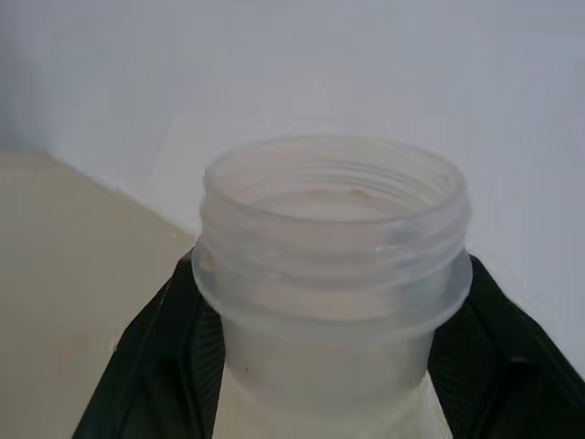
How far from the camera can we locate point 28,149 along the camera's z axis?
2.786ft

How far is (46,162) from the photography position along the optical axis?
0.85 m

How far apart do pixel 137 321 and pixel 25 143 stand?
3.308ft

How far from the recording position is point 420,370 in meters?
0.07

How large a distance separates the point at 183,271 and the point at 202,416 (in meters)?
0.03

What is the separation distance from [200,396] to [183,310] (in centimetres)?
1.6

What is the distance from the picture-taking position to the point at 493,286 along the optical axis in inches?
2.71

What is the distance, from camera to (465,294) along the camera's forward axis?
0.224 ft

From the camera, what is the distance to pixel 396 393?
0.08 meters

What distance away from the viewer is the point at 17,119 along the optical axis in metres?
0.84

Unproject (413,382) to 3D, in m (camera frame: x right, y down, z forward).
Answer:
(0.027, 0.035, 0.076)

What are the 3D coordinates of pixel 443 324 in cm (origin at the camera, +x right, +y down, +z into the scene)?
(3.1, 2.1, 7.1)

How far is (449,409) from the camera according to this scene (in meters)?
0.07
